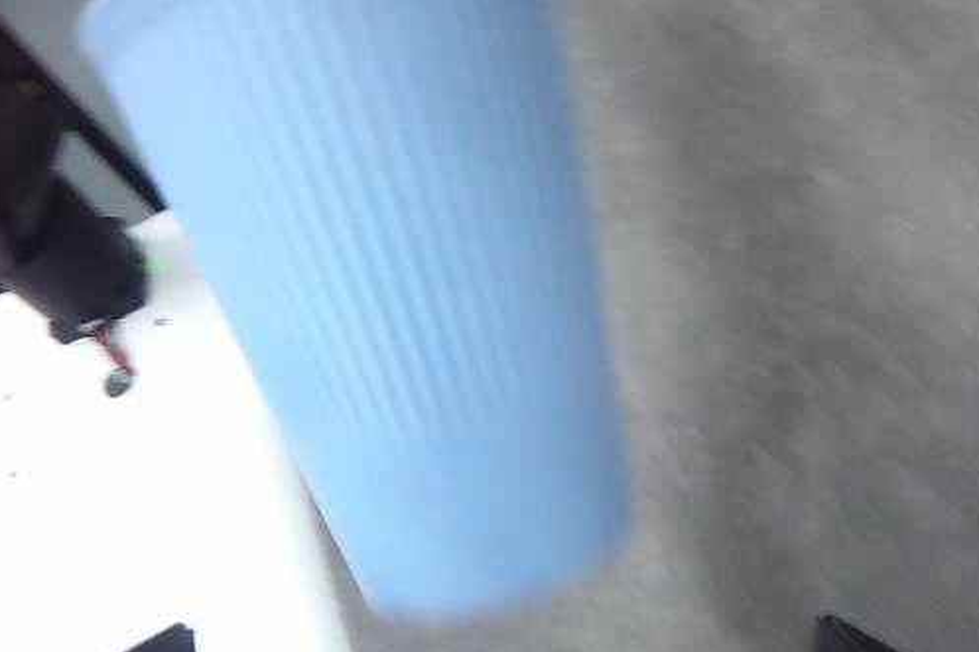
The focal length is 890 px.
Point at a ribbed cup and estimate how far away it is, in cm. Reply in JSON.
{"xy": [355, 129], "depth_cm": 11.5}
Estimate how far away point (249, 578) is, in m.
0.374
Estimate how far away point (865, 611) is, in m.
0.298
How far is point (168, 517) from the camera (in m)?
0.401
